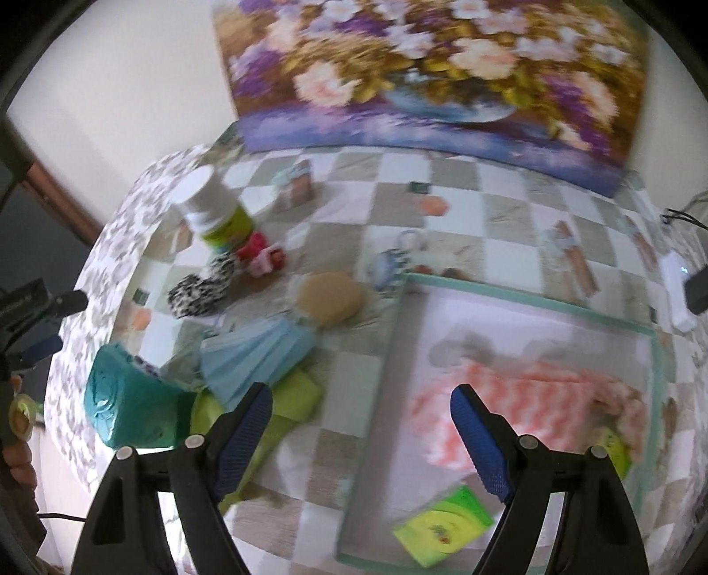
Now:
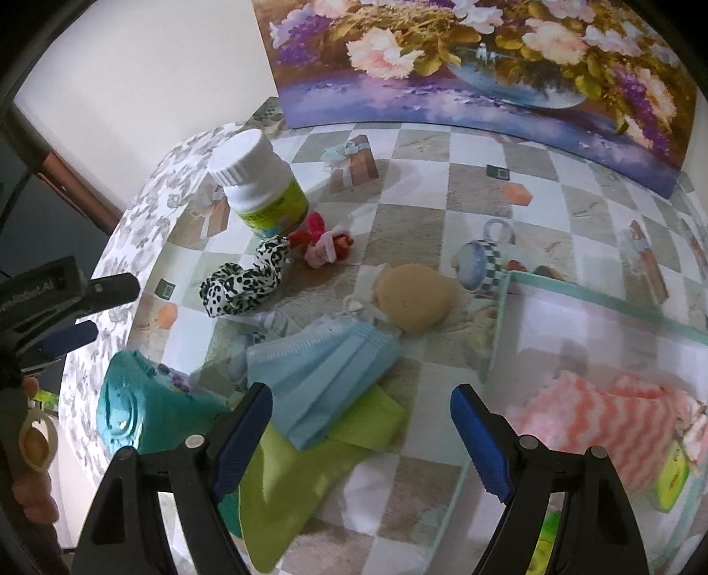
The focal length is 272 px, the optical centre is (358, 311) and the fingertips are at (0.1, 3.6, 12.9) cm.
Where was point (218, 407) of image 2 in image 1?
[180, 391]
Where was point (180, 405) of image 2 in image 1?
[152, 389]
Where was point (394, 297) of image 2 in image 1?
[312, 299]
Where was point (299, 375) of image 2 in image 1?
[235, 361]
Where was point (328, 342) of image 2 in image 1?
[261, 335]
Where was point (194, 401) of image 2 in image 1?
[163, 387]
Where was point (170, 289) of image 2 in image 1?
[145, 296]
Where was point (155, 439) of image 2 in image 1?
[131, 414]
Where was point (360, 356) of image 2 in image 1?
[281, 346]
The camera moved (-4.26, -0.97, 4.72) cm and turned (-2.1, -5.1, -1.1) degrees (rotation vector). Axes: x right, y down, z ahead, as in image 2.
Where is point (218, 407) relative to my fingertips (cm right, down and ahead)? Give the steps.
In image 1: (180, 391)
Lens distortion: too large to triangulate
Depth by eye: about 18.0 cm
Right of the camera: about -10.8 cm
Down from the camera: about 7.4 cm
Offset = (right, down, depth) - fingertips = (-10.8, 7.4, 18.0) - (0.1, 3.6, 12.9) = (-10.9, 3.8, 5.1) cm
Between the fingers? no
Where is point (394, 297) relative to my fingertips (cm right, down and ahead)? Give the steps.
In image 1: (312, 299)
Lens distortion: small
Without the rotation = (312, 299) rotated by (2.1, 5.1, 1.1) degrees = (337, 289)
Parallax in x = 337 - 394 = -57 px
Pixels from centre = 337 - 358 = -21 px
Depth = (focal length * move right - pixels from centre * move ahead) / parallax = (272 * (-4.26) - (-21) * 4.72) / (-57) = (-1158.72 - (-99.12)) / (-57) = -1059.6 / (-57) = 18.6 cm
Right of the camera = (x - centre x) * depth / focal length = (394 - 358) * 18.6 / 272 = 2.5 cm
Down from the camera = (y - centre y) * depth / focal length = (297 - 311) * 18.6 / 272 = -1.0 cm
Offset = (right, down, depth) - fingertips = (2.5, -1.0, 18.6) - (0.1, 3.6, 12.9) = (2.4, -4.6, 5.7) cm
Between the fingers? no
